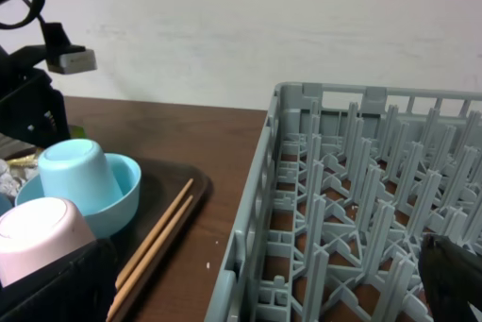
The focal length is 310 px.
Operator: So is the small light-blue bowl at pixel (111, 217) left of the fingers, or right of them?
Robot: Left, I think.
Operator: how far do I still have to push forward to be even with the small light-blue bowl at pixel (111, 217)
Robot: Around 17.1 cm to go.
